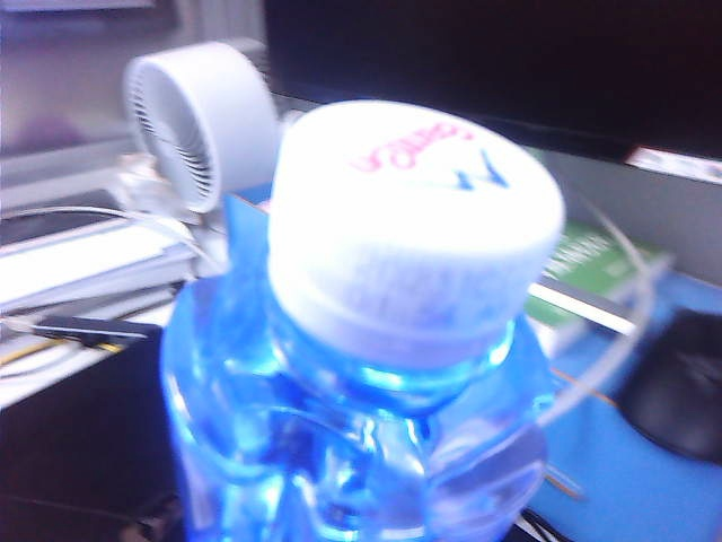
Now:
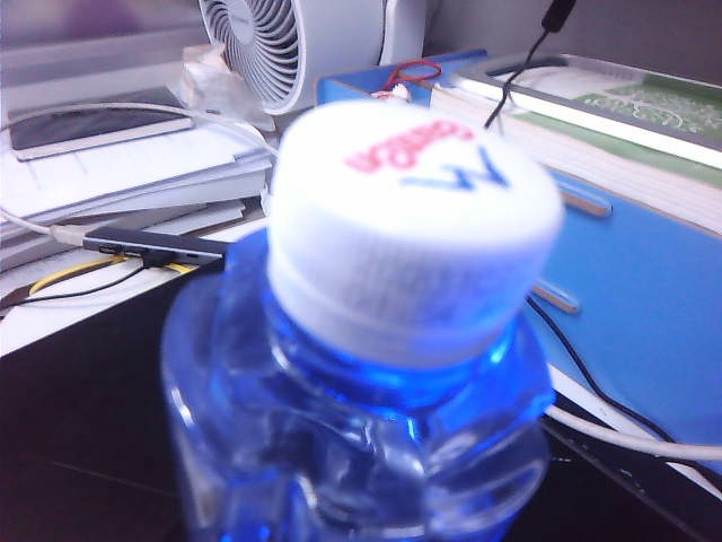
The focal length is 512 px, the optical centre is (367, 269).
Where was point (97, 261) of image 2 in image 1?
[39, 345]
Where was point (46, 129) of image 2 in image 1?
out of view
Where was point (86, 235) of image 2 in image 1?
[31, 323]
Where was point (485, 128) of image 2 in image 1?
hidden
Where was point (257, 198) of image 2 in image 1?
[183, 281]
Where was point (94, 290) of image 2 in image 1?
[40, 369]
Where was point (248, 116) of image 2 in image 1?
[176, 213]
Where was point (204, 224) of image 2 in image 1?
[134, 308]
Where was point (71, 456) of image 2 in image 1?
[23, 490]
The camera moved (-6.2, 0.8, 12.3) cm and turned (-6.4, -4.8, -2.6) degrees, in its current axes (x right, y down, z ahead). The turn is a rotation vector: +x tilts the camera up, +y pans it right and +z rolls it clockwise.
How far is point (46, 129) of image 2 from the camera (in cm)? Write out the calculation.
Same point in image 1: out of view, so can't triangulate
Depth by eye: about 52.6 cm
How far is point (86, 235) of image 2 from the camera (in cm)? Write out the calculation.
Same point in image 1: (31, 323)
Lens distortion: small
Corrected for the turn = (31, 323) rotated by (6.4, 4.8, 2.6) degrees = (90, 251)
Disparity in y = 251 - 235 = 16 px
Pixels from centre = 251 - 269 = -18 px
Depth = (focal length * move down - pixels from centre * move ahead) / disparity = (512 * 0.8 - (-18) * 12.3) / 16 = (409.6 - (-221.4)) / 16 = 631 / 16 = 39.4 cm
